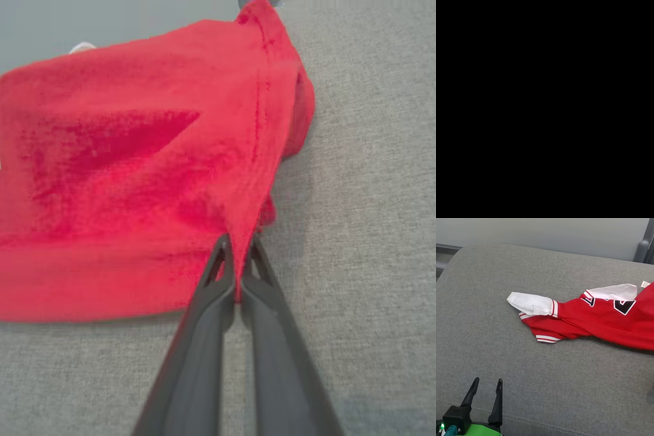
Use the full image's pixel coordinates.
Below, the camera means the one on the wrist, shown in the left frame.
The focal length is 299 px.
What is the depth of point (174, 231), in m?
0.140
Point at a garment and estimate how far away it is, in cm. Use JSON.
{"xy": [112, 200], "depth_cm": 14.7}
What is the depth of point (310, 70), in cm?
19.7
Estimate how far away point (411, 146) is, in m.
0.145
